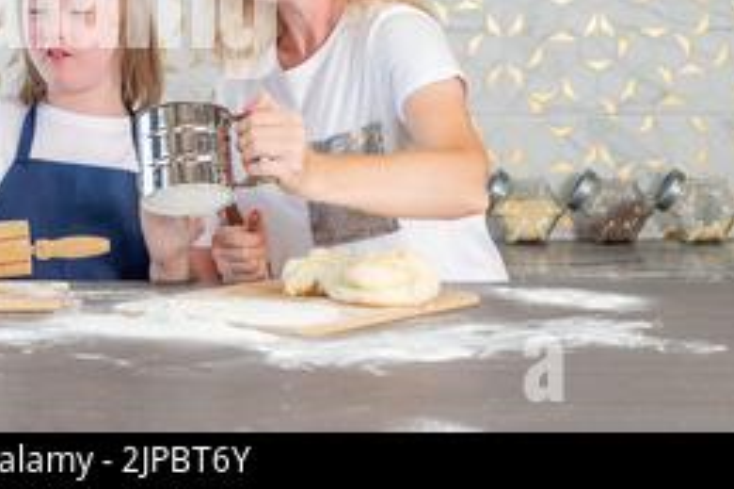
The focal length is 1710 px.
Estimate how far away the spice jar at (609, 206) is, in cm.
369.9
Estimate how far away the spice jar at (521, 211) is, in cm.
366.4
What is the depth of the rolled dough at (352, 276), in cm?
175.2
